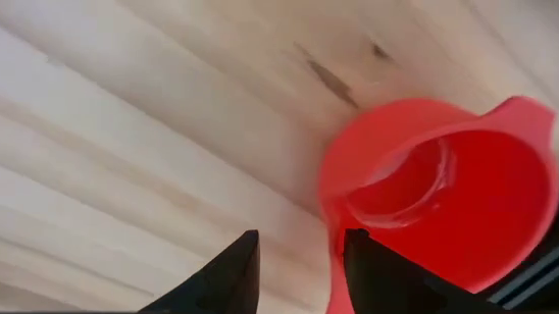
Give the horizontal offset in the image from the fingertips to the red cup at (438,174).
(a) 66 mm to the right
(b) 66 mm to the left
a

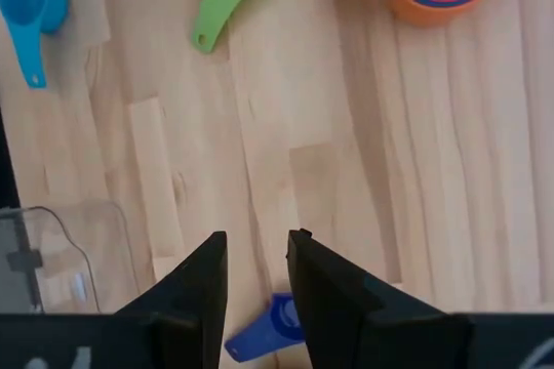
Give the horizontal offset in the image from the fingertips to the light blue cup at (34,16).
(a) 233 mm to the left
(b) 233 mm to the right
a

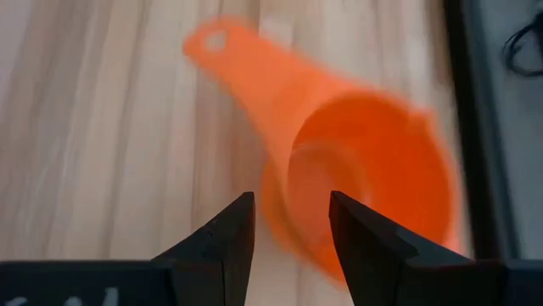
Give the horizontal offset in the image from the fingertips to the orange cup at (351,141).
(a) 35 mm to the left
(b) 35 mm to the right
b

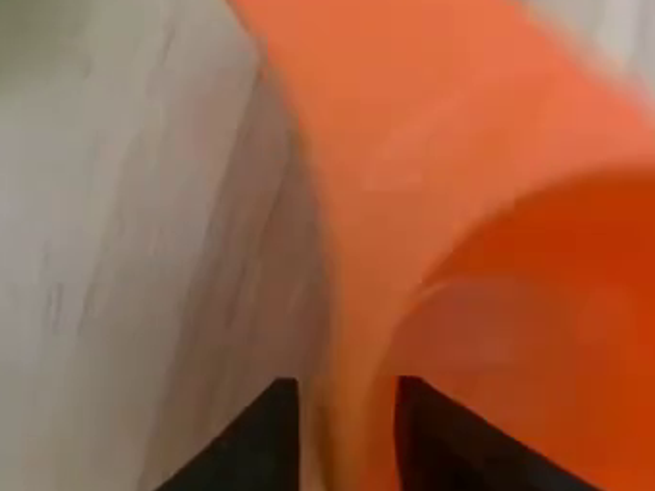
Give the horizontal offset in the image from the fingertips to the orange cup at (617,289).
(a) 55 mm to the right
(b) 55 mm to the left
a

